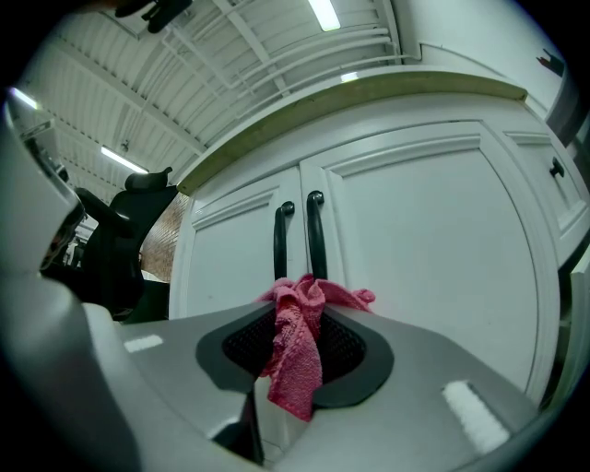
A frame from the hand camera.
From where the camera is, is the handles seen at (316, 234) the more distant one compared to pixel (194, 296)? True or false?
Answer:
false
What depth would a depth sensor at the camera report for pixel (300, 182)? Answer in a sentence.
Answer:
The picture puts pixel (300, 182) at a depth of 16.5 cm.
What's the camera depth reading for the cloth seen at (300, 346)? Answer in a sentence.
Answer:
From the viewpoint of this photo, the cloth seen at (300, 346) is 7.7 cm away.
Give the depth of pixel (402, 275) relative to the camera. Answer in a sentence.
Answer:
The distance from the camera to pixel (402, 275) is 9.3 cm.
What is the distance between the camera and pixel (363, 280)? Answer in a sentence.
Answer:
The camera is separated from pixel (363, 280) by 10.5 cm.
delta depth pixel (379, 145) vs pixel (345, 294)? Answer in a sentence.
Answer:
Relative to pixel (345, 294), pixel (379, 145) is further back by 3.5 cm.
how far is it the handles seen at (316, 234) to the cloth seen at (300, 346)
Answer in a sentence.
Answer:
As the crow flies, the handles seen at (316, 234) to the cloth seen at (300, 346) is 8.1 cm.
